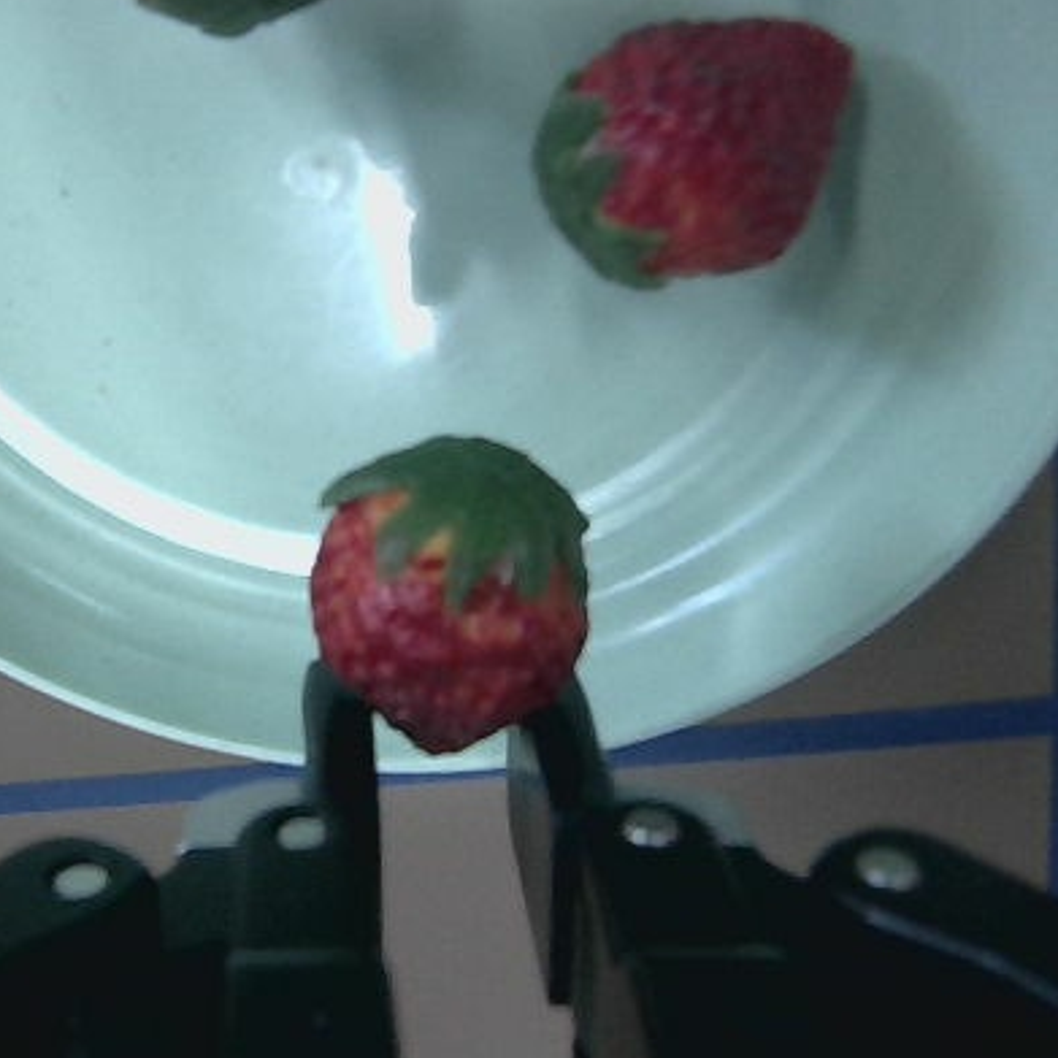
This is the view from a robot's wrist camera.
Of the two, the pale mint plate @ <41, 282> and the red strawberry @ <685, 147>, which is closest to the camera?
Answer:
The red strawberry.
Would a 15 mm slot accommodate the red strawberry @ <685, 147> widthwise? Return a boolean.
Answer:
False
